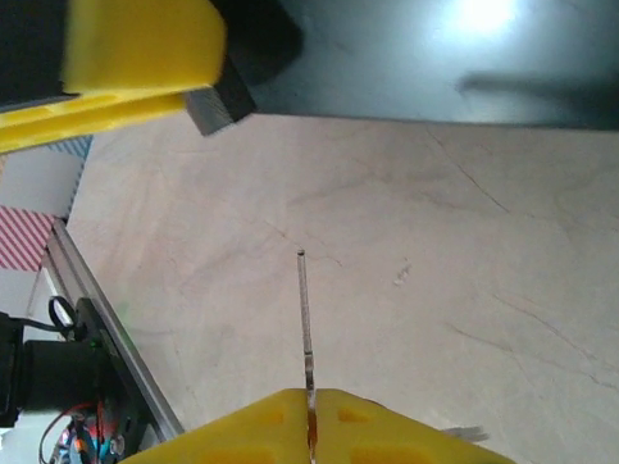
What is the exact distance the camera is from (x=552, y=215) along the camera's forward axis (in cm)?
17.6

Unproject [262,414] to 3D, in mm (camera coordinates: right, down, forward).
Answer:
(-7, 29, 80)

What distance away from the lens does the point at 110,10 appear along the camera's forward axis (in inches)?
3.30

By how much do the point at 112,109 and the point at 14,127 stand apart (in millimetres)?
23

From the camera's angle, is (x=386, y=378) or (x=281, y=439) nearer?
(x=281, y=439)

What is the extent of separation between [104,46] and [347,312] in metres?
0.181

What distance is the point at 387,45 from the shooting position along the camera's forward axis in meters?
0.097

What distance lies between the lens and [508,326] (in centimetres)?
18.1

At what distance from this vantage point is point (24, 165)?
2.093 ft

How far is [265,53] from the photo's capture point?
118 mm

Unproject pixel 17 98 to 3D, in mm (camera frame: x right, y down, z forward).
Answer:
(-46, -21, 78)

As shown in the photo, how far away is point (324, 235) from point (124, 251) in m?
0.273

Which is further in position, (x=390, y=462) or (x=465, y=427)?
(x=465, y=427)

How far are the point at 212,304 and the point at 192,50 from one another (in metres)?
0.251

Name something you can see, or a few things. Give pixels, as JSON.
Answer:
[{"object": "thin grey key", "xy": [305, 314]}]

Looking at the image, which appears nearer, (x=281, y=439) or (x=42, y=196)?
(x=281, y=439)

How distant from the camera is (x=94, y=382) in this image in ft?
1.378

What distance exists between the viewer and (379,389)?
0.721 feet
